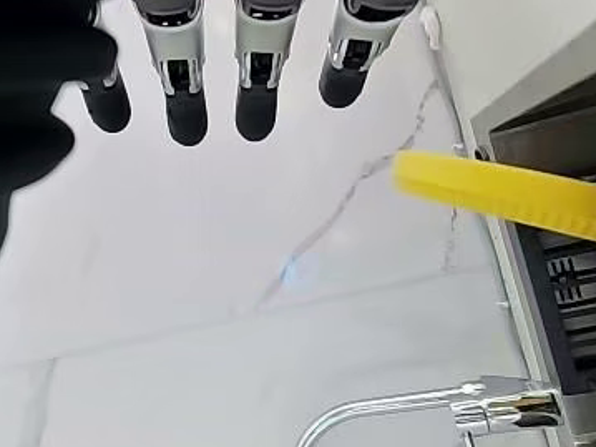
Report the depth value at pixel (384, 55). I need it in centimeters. Estimated at 73.9 cm.
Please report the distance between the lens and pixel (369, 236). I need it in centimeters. I'd say 76.0 cm.
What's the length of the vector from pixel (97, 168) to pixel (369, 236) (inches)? Close to 17.1 in.
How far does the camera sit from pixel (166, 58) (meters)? It's 0.148 m away.
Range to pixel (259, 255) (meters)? Estimated at 0.778 m.
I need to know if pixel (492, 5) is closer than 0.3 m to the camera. Nope
